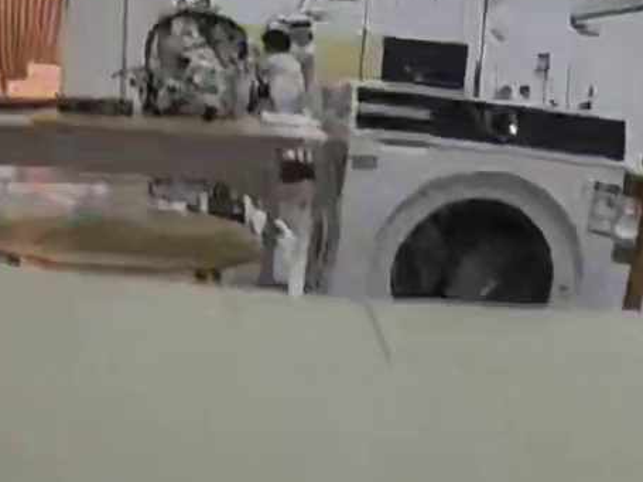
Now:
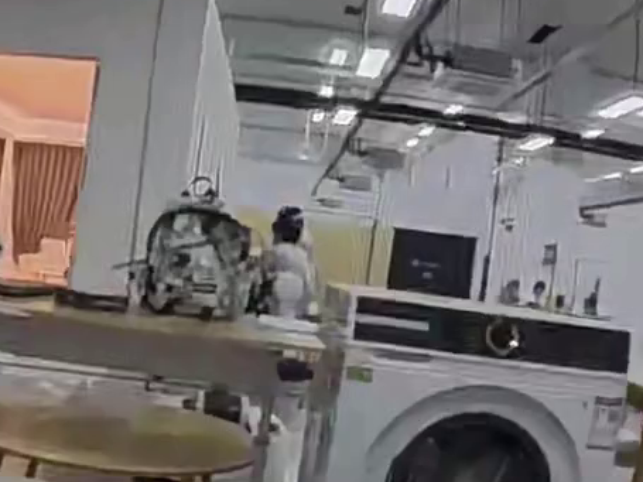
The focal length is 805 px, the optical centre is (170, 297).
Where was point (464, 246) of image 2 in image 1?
[455, 54]
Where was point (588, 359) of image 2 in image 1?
[586, 146]
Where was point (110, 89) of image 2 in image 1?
out of view
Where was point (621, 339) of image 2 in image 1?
[617, 128]
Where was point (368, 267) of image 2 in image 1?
[360, 73]
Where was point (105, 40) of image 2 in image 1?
out of view
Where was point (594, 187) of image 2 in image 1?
out of view
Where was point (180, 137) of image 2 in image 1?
out of view
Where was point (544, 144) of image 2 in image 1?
out of view
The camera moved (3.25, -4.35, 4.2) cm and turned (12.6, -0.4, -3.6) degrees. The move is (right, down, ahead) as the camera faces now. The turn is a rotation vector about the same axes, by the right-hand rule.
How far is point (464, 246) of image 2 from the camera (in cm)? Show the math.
Match in image 1: (455, 54)
Lens distortion: too large to triangulate
Estimated depth ≈ 796.0 cm
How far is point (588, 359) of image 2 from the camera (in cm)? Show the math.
Match in image 1: (586, 146)
Lens distortion: too large to triangulate
Estimated depth ≈ 145.9 cm
